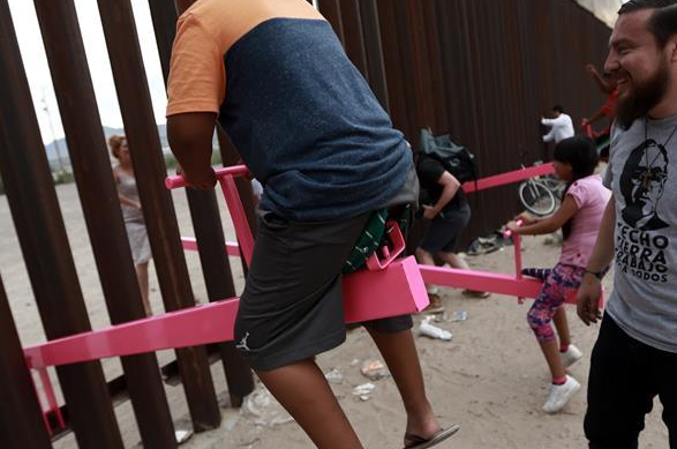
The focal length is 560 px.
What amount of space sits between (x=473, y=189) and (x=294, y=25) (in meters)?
4.06

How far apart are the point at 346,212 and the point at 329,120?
22cm

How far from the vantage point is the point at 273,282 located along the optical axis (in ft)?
4.46

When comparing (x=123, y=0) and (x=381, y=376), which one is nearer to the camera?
(x=123, y=0)

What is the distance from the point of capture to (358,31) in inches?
173

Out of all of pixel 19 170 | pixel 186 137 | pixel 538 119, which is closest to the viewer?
pixel 186 137

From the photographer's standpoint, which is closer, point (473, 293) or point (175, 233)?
point (175, 233)

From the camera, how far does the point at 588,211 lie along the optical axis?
9.87ft

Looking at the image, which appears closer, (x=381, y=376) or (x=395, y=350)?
(x=395, y=350)

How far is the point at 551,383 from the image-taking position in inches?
125

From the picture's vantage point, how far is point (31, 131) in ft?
8.16

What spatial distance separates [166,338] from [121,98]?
1.47 metres

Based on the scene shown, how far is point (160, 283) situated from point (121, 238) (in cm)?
37

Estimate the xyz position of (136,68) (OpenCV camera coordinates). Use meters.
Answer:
(-1.01, -0.78, 2.86)

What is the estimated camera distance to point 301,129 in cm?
133

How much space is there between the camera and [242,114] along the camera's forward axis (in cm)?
136

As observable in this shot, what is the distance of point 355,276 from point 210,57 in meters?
0.65

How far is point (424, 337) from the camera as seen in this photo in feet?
14.0

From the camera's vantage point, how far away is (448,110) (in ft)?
19.5

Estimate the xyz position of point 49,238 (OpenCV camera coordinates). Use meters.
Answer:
(-1.31, 0.07, 2.56)

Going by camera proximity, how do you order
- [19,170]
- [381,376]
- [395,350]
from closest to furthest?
[395,350]
[19,170]
[381,376]

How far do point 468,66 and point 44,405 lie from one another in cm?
528

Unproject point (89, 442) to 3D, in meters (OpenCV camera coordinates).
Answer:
(-1.24, 1.08, 2.74)
